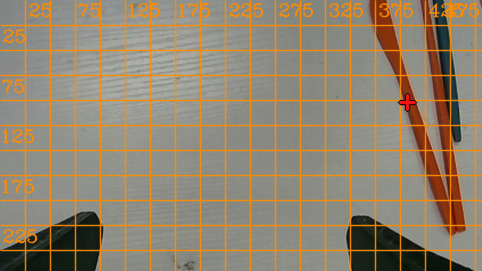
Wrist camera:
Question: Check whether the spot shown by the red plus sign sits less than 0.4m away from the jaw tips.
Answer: yes

